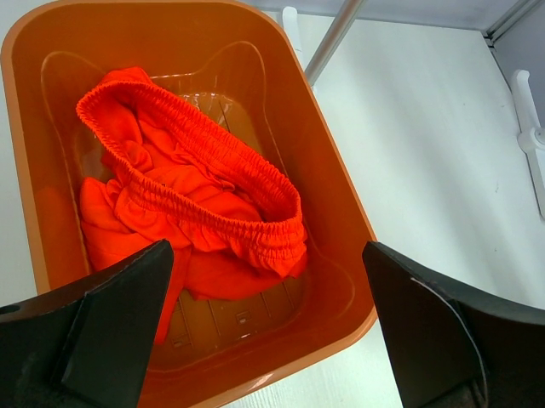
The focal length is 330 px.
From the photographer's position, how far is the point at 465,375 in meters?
0.074

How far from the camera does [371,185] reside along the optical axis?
545mm

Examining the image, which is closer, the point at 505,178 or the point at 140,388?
the point at 140,388

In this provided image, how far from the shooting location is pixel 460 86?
703 mm

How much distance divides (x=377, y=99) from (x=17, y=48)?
0.538m

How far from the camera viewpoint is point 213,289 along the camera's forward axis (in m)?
0.374

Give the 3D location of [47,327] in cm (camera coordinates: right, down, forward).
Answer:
(-4.6, 2.5, 6.7)

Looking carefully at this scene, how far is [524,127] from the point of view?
0.699 m

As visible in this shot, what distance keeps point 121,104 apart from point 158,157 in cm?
8.1

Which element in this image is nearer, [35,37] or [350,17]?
[35,37]

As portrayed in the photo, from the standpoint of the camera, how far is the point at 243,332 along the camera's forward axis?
0.393 metres

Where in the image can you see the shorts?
(196,195)

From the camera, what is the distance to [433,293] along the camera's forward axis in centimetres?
8.9

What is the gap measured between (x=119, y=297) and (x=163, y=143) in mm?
338

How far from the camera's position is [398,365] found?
113mm

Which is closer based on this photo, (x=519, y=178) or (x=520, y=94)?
(x=519, y=178)

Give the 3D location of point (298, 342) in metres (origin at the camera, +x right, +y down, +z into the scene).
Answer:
(0.023, 0.129, 0.314)

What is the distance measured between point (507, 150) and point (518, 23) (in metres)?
0.369
